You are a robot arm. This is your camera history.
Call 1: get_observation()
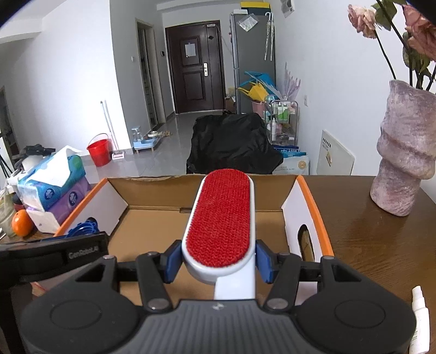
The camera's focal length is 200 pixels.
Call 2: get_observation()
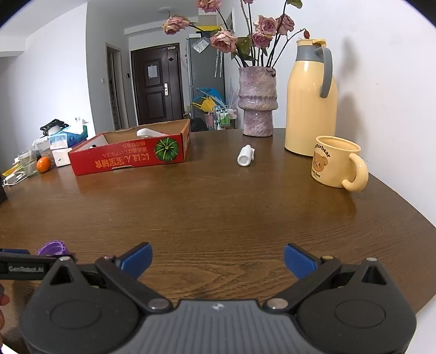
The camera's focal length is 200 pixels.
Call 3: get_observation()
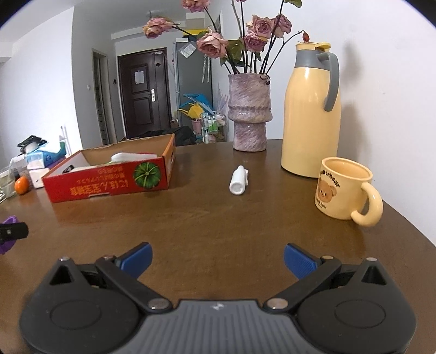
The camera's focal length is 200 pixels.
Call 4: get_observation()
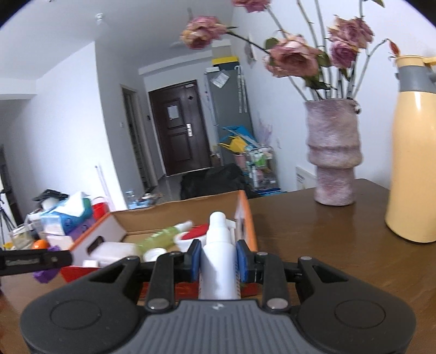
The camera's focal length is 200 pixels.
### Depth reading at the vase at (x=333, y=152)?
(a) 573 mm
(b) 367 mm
b

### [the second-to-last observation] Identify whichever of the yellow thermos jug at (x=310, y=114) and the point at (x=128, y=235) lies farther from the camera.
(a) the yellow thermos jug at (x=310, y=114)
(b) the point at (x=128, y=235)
a

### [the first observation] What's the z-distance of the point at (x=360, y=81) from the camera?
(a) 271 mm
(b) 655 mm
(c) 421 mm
b

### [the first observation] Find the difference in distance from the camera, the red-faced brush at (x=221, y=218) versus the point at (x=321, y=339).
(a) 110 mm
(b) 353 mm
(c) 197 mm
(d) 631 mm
a

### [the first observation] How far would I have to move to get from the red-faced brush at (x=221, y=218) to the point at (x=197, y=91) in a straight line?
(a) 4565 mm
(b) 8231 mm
a

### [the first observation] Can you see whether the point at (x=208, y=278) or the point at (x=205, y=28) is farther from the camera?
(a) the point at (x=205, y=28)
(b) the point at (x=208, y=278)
a

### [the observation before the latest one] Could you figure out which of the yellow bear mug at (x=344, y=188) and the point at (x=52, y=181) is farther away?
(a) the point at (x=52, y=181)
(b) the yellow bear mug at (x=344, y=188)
a

